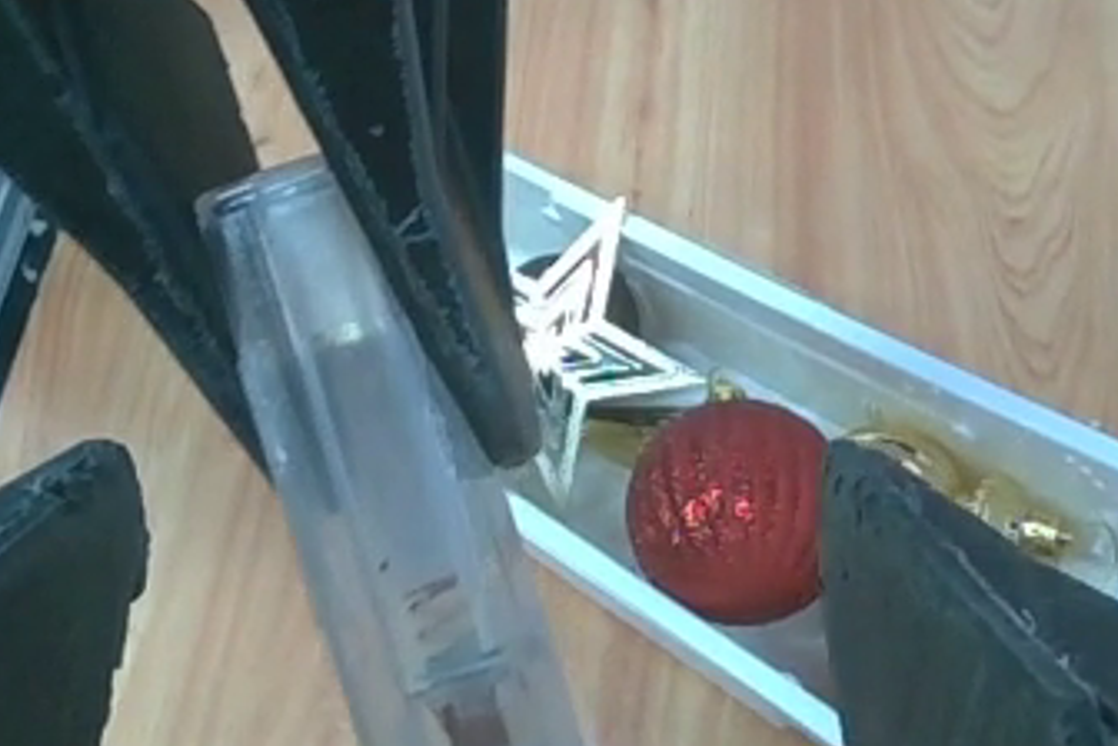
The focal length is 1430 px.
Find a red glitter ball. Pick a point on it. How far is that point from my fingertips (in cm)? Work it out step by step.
Where the fingertips would meet: at (464, 488), depth ≈ 14.9 cm
Red glitter ball: at (727, 474), depth ≈ 35.1 cm
Forward = object depth − fingertip depth = 35.1 − 14.9 = 20.2 cm
Right of the fingertips ≈ 5.6 cm
Down from the fingertips ≈ 2.1 cm
Straight-line distance = √(forward² + right² + down²) = √(20.2² + 5.6² + 2.1²) = 21.1 cm
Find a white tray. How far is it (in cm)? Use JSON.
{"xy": [727, 321], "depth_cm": 42.1}
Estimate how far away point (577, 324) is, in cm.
42.2
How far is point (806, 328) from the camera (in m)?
0.386
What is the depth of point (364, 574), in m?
0.145
